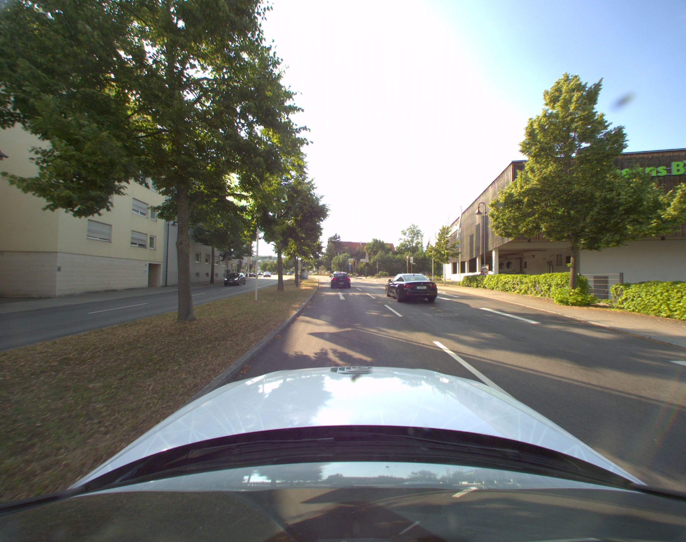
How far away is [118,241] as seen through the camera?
63.5ft

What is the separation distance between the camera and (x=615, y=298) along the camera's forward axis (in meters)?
9.36

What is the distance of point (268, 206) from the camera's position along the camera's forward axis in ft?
26.1

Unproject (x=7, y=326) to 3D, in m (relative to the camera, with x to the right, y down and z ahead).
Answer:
(-10.36, 1.70, 7.81)

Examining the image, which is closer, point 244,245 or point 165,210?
point 244,245

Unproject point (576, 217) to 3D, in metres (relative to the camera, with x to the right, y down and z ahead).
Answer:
(9.49, -2.12, 10.68)

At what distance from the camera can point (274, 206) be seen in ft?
24.8

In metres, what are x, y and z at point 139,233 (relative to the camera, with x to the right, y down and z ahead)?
(-17.56, -3.01, 21.63)

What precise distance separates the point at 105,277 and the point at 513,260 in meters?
39.0

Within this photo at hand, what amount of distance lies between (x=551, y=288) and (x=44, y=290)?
27.7m

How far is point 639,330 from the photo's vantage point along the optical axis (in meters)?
6.19

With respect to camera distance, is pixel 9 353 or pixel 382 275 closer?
pixel 9 353

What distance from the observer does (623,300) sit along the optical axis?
9.01m

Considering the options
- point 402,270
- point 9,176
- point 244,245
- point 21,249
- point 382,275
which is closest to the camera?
point 9,176

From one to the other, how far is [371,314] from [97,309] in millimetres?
12010

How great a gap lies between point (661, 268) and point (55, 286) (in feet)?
134

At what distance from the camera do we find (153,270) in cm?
2451

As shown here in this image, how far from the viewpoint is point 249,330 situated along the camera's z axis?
6.15 m

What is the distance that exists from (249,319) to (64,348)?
360 cm

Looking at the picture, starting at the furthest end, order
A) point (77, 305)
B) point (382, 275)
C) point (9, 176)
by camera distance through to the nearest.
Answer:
point (382, 275)
point (77, 305)
point (9, 176)

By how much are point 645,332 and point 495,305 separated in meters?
5.07

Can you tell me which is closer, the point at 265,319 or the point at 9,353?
the point at 9,353

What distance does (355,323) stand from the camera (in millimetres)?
7528
